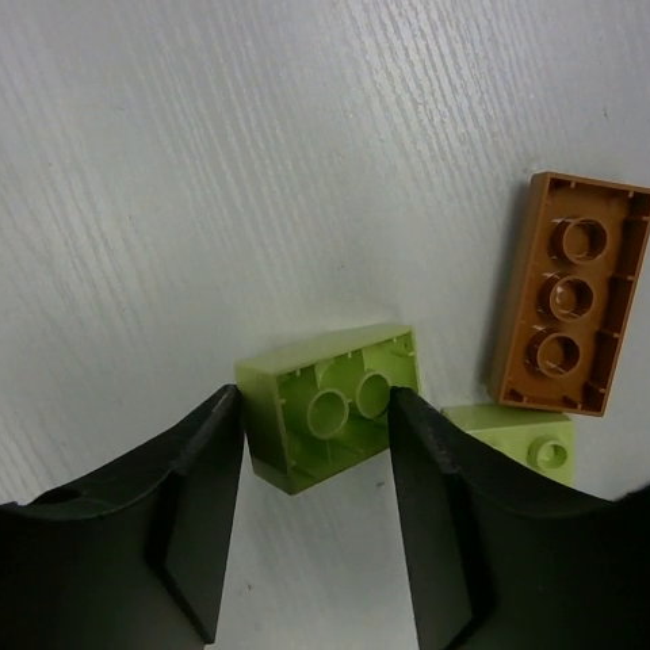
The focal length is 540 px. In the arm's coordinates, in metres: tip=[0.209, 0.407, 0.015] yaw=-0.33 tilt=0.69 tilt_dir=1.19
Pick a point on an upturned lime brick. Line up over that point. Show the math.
Upturned lime brick: at (322, 390)
Spot straight below the gripper: (315, 397)
Gap right in the picture: about 0.002 m
Gap up in the picture: about 0.008 m
Picture right, in the arm's axes = (cos(yaw), sin(yaw)) = (cos(-0.33), sin(-0.33)) = (0.946, -0.324)
Picture up, in the arm's axes = (-sin(yaw), cos(yaw)) = (0.324, 0.946)
Move = gap right * picture right + gap up * picture up = 0.002 * (0.946, -0.324) + 0.008 * (0.324, 0.946) = (0.004, 0.007) m
Target = tip + move = (0.209, 0.407) + (0.004, 0.007) = (0.213, 0.414) m
Distance to move = sqrt(0.004^2 + 0.007^2) = 0.008 m
Already lined up (within 0.02 m)? 0.008 < 0.02, so yes
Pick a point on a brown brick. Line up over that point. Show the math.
Brown brick: at (573, 290)
Spot straight below the gripper: (315, 397)
Gap right in the picture: about 0.072 m
Gap up in the picture: about 0.030 m
Picture right, in the arm's axes = (cos(yaw), sin(yaw)) = (cos(-0.33), sin(-0.33)) = (0.946, -0.324)
Picture up, in the arm's axes = (-sin(yaw), cos(yaw)) = (0.324, 0.946)
Move = gap right * picture right + gap up * picture up = 0.072 * (0.946, -0.324) + 0.030 * (0.324, 0.946) = (0.078, 0.005) m
Target = tip + move = (0.209, 0.407) + (0.078, 0.005) = (0.287, 0.412) m
Distance to move = sqrt(0.078^2 + 0.005^2) = 0.078 m
Already lined up (within 0.02 m)? 0.078 >= 0.02, so no
